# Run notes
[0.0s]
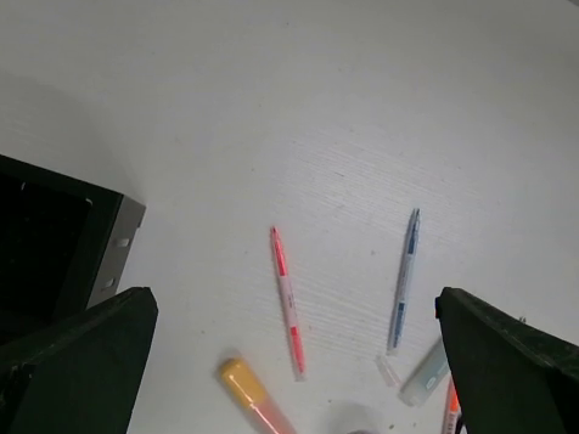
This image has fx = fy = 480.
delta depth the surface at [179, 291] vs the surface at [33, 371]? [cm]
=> 33.5 cm
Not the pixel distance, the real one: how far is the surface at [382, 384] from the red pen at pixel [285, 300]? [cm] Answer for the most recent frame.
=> 13.1 cm
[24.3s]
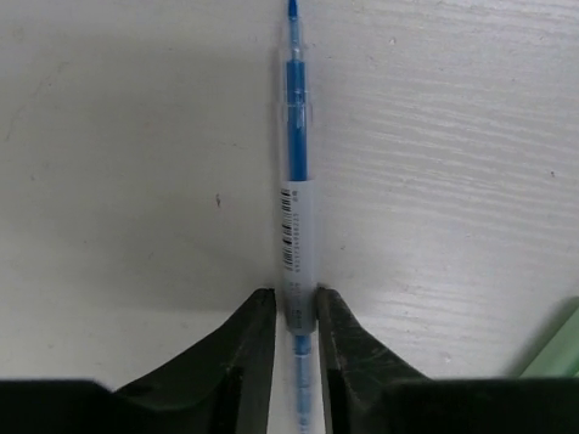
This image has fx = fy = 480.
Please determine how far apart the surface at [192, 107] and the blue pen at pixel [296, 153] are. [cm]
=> 3.0 cm
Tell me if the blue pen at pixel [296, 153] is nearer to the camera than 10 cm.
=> no
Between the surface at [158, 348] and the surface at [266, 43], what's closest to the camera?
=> the surface at [266, 43]
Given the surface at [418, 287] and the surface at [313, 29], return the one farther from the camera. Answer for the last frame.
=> the surface at [418, 287]
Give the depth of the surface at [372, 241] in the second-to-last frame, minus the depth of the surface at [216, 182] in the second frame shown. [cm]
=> 32.0 cm
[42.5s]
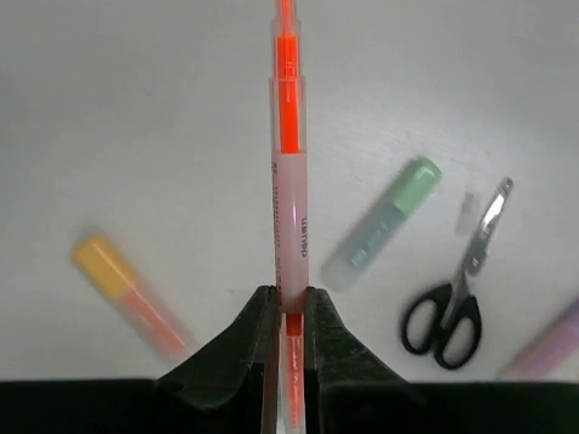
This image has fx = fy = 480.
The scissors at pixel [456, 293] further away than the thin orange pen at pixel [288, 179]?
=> yes
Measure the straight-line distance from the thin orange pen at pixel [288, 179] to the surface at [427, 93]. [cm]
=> 26.9 cm
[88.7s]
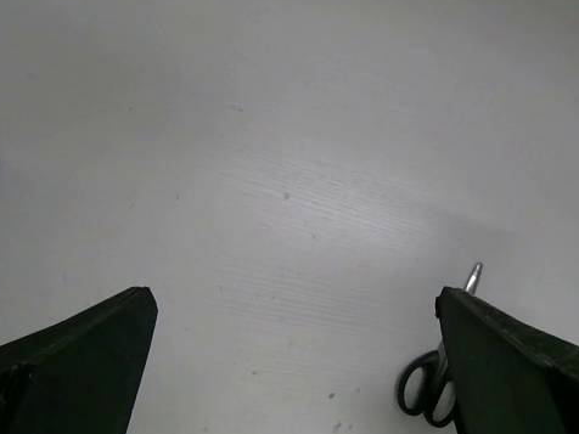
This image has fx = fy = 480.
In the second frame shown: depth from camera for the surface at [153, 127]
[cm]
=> 13.3 cm
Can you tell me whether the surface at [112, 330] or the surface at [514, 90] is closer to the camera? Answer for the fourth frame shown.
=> the surface at [112, 330]
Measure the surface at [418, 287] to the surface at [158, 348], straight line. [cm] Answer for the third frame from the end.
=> 8.7 cm
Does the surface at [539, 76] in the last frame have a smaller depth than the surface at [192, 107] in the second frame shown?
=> no
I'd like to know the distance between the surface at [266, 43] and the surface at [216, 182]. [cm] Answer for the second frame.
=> 4.0 cm
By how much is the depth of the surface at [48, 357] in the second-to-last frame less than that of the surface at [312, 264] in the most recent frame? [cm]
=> 6.2 cm
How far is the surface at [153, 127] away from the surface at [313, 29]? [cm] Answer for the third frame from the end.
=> 5.0 cm
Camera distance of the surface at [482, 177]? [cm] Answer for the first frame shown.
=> 48.2 cm
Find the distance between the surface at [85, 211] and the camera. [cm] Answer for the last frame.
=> 36.2 cm
